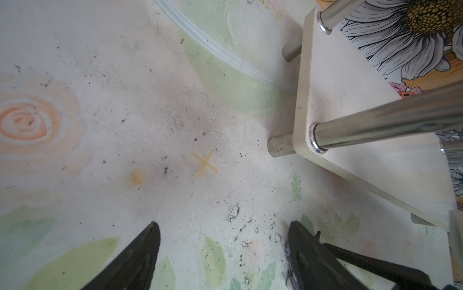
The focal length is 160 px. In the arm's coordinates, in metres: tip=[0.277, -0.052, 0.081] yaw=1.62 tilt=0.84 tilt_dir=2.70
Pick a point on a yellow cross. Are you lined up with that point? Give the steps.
Yellow cross: at (205, 161)
Going straight down, the gripper lands at: (189, 214)
Offset right in the image ~ 0.014 m
Offset up in the image ~ 0.048 m
Image right, in the arm's axes = (cos(yaw), sin(yaw)) = (cos(1.62), sin(1.62)) = (-0.049, 0.999)
Image up, in the arm's axes = (-sin(yaw), cos(yaw)) = (-0.999, -0.049)
Move = offset right * image right + offset up * image up = 0.014 * (-0.049, 0.999) + 0.048 * (-0.999, -0.049) = (-0.049, 0.012) m
New position = tip + move = (0.277, -0.052) + (-0.049, 0.012) = (0.228, -0.040) m
Distance to move = sqrt((-0.049)**2 + 0.012**2) = 0.050 m
Lined up (within 0.02 m)? 0.050 >= 0.02, so no
